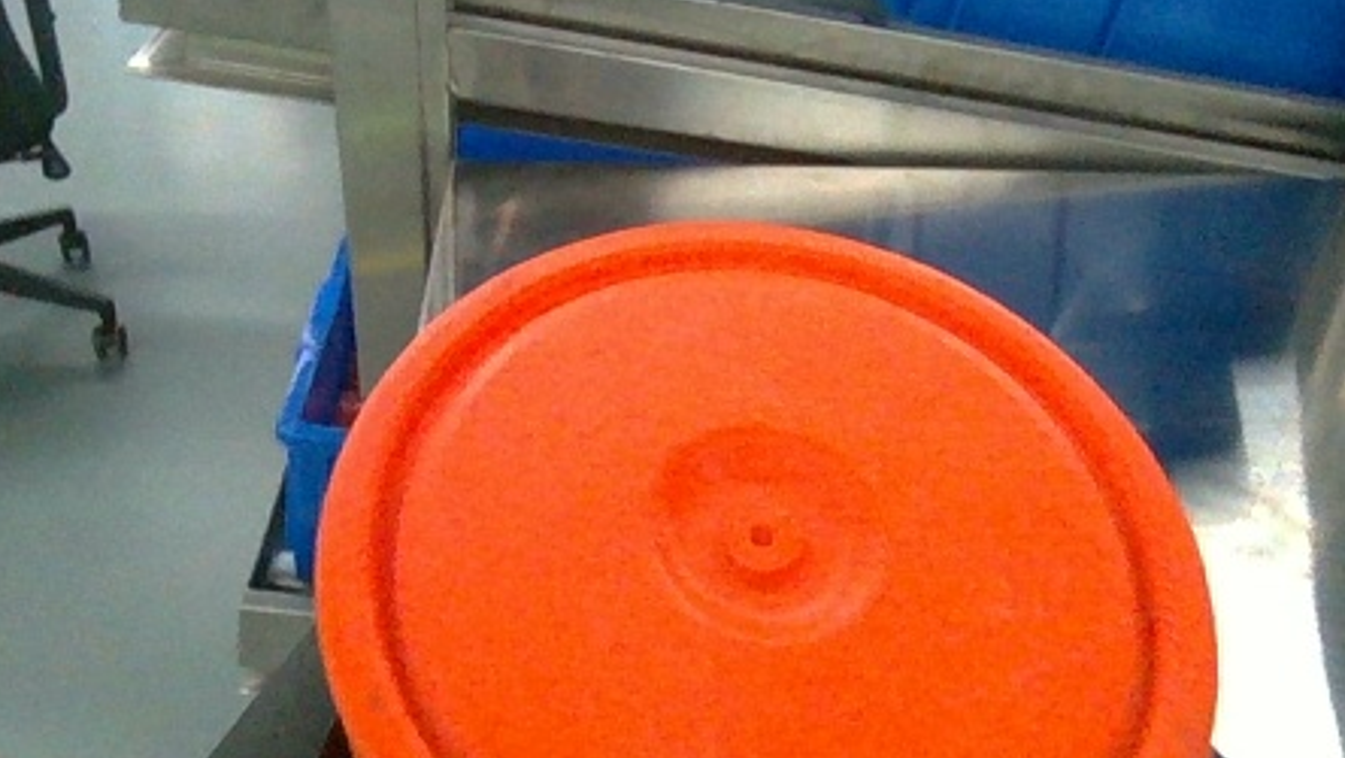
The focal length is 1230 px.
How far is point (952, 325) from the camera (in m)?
0.072
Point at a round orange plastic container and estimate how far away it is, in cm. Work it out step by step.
Position in the image: (764, 610)
Edges: (322, 638), (1213, 638)
Span in pixels = 1213 - 322 = 891 px
True span ≈ 4.8 cm
Depth = focal length * true span / span in pixels = 1230 * 4.8 / 891 = 6.6 cm
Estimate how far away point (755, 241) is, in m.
0.076
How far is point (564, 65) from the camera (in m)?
0.710
